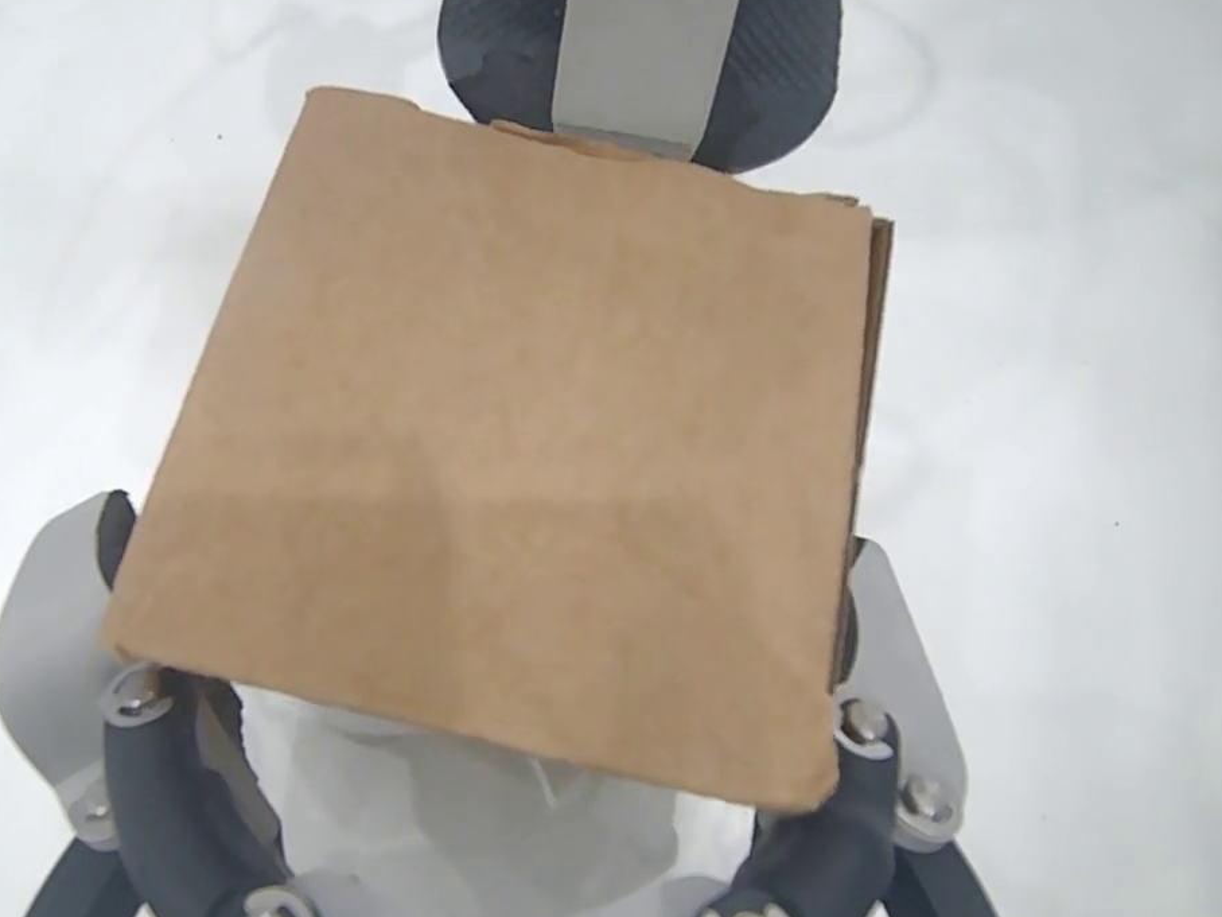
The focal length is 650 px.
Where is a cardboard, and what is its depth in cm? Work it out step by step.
Position in the image: (514, 453)
Endpoints: (199, 366), (851, 514)
Size in the image = √((851 − 199)² + (514 − 366)²) = 669 px
Actual size ≈ 8.1 cm
Depth = focal length × actual size ÷ size in the image = 650 × 8.1 ÷ 669 = 7.9 cm
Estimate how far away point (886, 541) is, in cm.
16.1
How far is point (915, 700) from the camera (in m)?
0.088
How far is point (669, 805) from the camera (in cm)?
14.3
